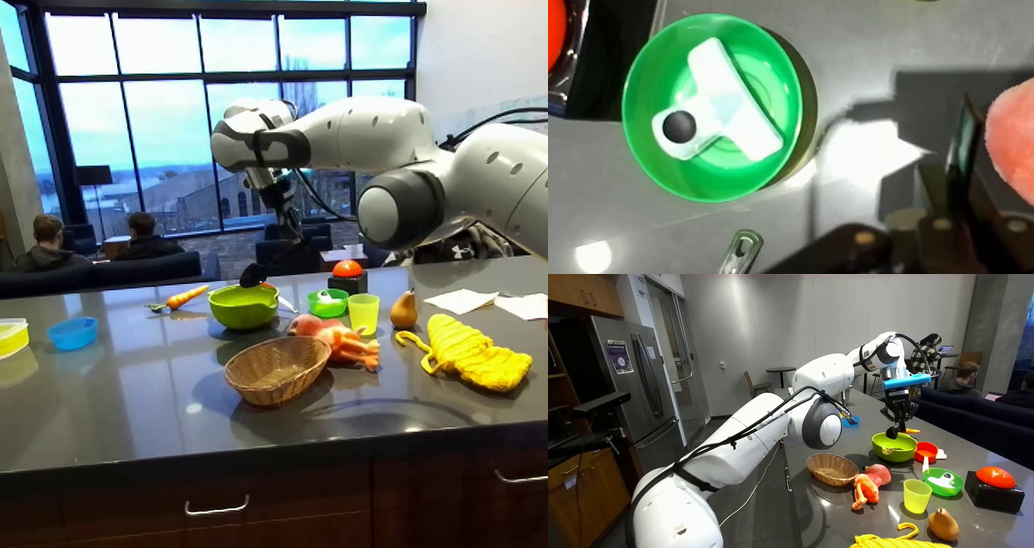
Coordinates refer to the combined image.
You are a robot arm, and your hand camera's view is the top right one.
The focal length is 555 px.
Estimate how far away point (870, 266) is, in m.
0.11
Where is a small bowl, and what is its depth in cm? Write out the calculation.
Position in the image: (707, 181)
Endpoints: (622, 107), (815, 107)
Apparent span = 815 - 622 = 193 px
True span ≈ 12.9 cm
Distance from the camera = focal length × true span / apparent span = 555 × 12.9 / 193 = 37.1 cm
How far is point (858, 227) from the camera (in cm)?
12.2
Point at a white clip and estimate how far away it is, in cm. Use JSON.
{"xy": [732, 103], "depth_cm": 37.3}
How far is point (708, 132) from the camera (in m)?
0.37
